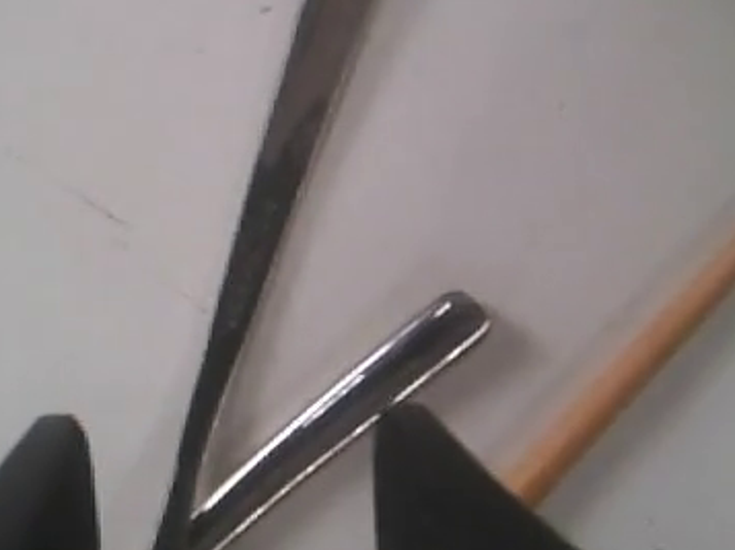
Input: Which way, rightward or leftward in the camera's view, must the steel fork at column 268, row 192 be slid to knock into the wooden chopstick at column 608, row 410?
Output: rightward
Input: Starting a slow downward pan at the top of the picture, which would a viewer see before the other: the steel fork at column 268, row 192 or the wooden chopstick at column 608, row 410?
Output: the steel fork
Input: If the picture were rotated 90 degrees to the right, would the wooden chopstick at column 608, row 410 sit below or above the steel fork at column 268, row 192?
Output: below
